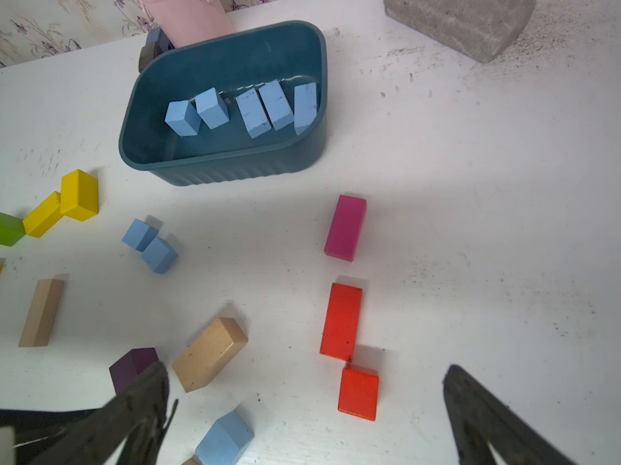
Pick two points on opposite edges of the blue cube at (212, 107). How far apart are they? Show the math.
True size ≈ 3.7 cm
Opposite edges: (199, 115), (224, 102)
Size in the image = √((224 − 199)² + (115 − 102)²) = 28 px
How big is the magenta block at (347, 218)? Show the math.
True size ≈ 6.1 cm
Opposite edges: (337, 257), (353, 197)
Size in the image = √((353 − 337)² + (257 − 197)²) = 62 px
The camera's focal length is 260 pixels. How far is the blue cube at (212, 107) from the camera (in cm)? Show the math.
Depth = focal length × true size ÷ size in the image = 260 × 3.7 ÷ 28 = 34.4 cm
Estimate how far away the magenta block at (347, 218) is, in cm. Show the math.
Depth = focal length × true size ÷ size in the image = 260 × 6.1 ÷ 62 = 25.6 cm
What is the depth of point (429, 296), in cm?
24.0
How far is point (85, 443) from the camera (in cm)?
6.3
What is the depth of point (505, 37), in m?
0.276
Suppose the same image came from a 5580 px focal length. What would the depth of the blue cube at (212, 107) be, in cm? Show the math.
Depth = focal length × true size ÷ size in the image = 5580 × 3.7 ÷ 28 = 737.4 cm
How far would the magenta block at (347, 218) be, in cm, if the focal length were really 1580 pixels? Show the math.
Depth = focal length × true size ÷ size in the image = 1580 × 6.1 ÷ 62 = 155.5 cm
